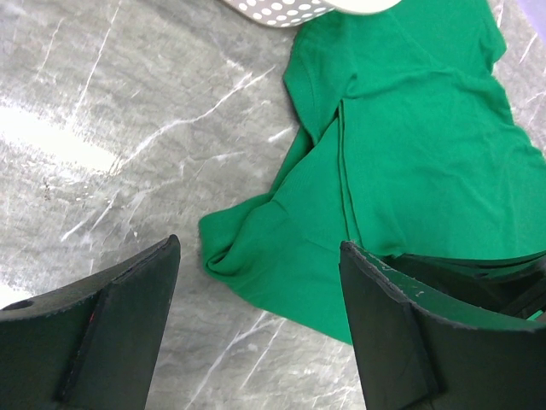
Q: So how far away from us is the surface at (450, 146) in this picture?
A: 361 millimetres.
Q: closer to camera: the surface at (186, 342) or the surface at (283, 156)?
A: The surface at (186, 342).
Q: Report the depth value at the surface at (241, 189).
A: 242 millimetres.
Q: Is the surface at (490, 394) out past 80 millimetres from the camera? Yes or no?
A: No.
Q: Which is the more faraway one, the surface at (59, 368) or the surface at (130, 265)?
A: The surface at (130, 265).
Q: What is the Euclidean distance between the surface at (186, 342) and the surface at (241, 189)?
A: 112 millimetres.
